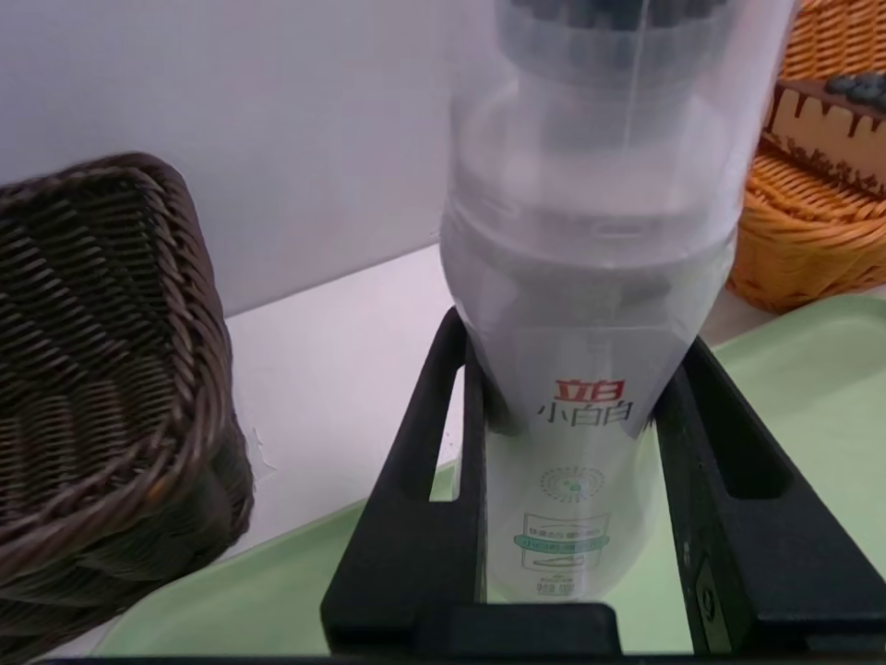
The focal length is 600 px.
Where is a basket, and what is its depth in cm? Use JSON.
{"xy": [86, 441], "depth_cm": 28.3}
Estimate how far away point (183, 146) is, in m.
0.288
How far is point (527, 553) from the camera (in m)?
0.148
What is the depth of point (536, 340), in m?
0.110
